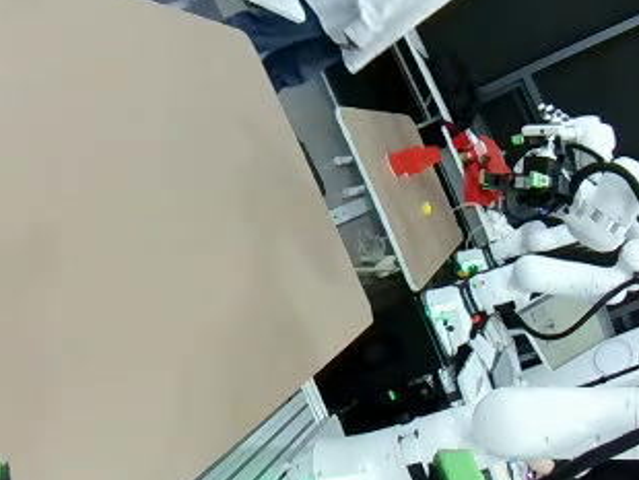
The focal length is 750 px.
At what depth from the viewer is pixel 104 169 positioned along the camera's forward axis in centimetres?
74.9

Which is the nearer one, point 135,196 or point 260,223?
point 135,196

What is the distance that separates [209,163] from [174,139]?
0.076 m

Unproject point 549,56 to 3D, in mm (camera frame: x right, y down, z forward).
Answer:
(1392, -1093, 4270)

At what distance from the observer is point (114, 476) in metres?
0.583

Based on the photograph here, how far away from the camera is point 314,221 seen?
1.258 m

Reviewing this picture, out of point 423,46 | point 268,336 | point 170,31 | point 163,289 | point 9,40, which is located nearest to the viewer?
point 9,40

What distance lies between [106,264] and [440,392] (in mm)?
1957

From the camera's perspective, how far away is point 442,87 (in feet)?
14.705

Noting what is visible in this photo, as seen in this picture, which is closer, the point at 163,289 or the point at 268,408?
the point at 163,289

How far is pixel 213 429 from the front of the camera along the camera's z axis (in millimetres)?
749

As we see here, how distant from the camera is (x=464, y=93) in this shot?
445.6 centimetres

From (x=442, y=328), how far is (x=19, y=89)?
1.956 metres

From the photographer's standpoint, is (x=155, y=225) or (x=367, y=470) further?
(x=367, y=470)

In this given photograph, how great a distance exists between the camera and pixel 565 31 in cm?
420.7

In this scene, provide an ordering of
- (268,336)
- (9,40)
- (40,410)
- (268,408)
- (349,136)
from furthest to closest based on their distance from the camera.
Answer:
(349,136)
(268,336)
(268,408)
(9,40)
(40,410)

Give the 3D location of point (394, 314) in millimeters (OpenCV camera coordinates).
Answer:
(246, 238, 2406)

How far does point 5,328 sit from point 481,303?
2.183 meters

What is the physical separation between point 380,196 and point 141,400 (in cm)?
183.1

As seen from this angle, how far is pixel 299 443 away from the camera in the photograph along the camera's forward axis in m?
1.206

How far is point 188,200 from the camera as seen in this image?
0.889 meters

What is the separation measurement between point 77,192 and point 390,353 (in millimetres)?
1850

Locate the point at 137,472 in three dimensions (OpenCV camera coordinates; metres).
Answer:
(-0.155, 0.202, 0.613)
